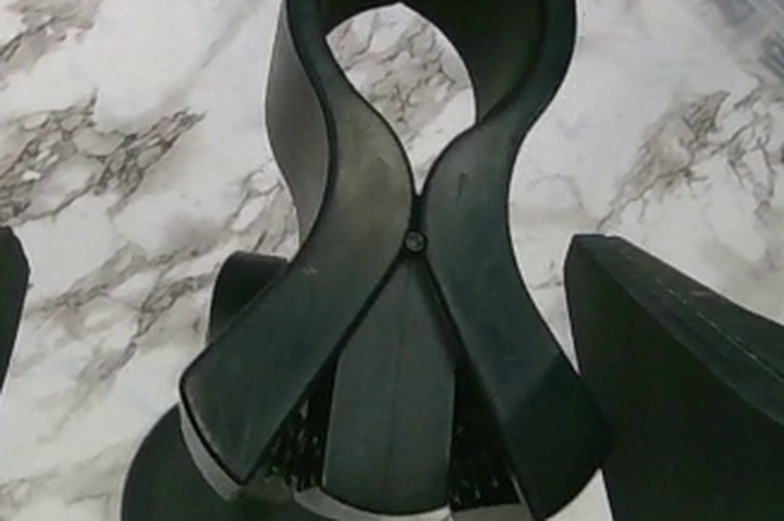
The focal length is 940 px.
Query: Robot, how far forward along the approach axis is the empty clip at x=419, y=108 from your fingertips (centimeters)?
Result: Around 26.4 centimeters.
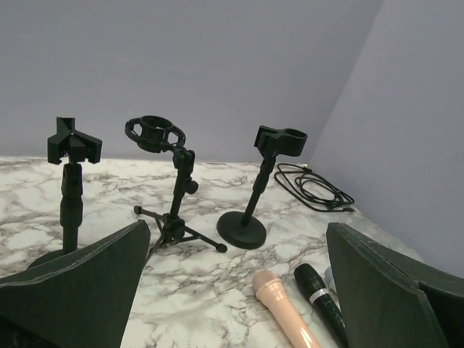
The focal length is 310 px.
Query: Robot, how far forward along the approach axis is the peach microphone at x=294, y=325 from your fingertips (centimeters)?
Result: Around 6.0 centimeters.
